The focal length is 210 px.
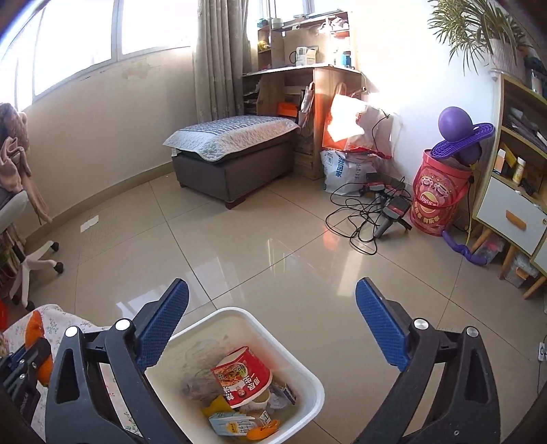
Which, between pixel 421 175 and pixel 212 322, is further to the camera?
pixel 421 175

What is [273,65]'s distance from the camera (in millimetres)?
1398

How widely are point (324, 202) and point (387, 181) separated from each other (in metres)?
0.37

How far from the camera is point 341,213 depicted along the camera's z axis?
957 millimetres

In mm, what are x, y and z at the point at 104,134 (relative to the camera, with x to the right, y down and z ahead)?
(-1260, -661, 1079)

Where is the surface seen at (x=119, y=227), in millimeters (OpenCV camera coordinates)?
(-883, 27, 969)

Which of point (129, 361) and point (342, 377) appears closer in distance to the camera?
point (129, 361)

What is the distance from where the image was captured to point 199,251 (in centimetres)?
80.7

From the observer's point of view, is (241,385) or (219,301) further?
(219,301)

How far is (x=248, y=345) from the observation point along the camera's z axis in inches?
13.95

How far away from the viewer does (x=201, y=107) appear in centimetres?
127.8

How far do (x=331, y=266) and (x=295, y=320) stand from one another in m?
0.24

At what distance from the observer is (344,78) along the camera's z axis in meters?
1.00

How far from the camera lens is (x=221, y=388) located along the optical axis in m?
0.32

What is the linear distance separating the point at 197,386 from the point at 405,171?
50.41 inches

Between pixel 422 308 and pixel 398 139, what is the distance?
0.88 meters

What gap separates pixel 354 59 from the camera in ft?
2.94
